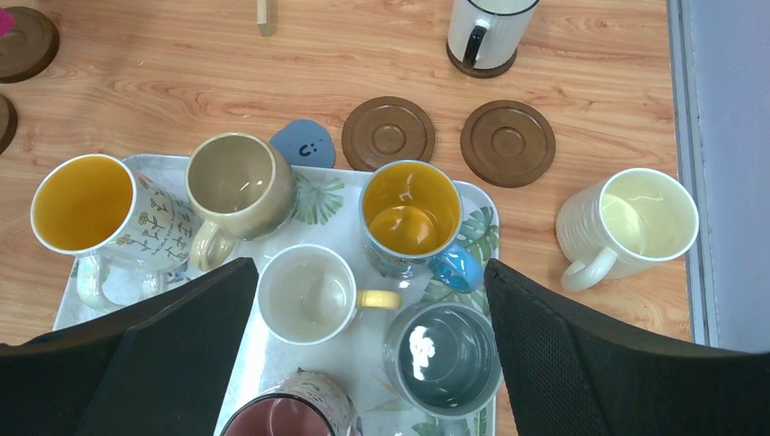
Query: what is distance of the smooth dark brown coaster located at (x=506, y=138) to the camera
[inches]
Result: 18.2
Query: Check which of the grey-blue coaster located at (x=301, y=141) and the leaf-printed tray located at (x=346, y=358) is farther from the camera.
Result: grey-blue coaster
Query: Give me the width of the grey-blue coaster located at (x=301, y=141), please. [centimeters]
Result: 7.5
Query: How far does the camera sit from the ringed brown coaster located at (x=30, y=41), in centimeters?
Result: 50.1
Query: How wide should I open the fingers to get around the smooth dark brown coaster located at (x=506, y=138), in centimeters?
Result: 10.9
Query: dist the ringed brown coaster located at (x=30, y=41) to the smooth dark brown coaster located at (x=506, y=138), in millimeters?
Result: 617
